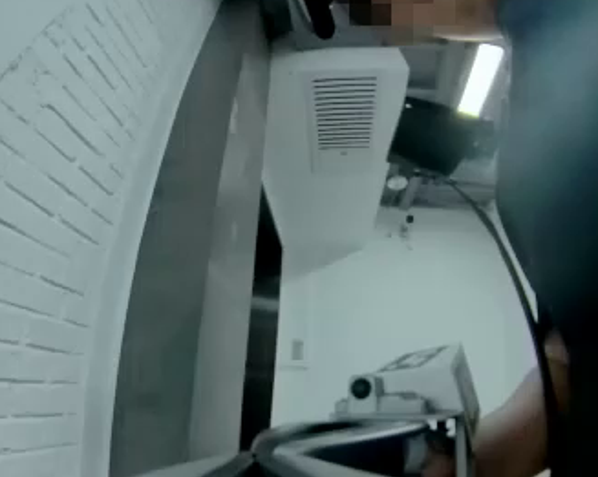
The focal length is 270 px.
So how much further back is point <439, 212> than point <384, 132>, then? Around 2.09 m deeper.
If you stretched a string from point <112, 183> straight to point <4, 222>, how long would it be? approx 0.30 m
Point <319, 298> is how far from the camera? It's roughly 3.39 m from the lens.
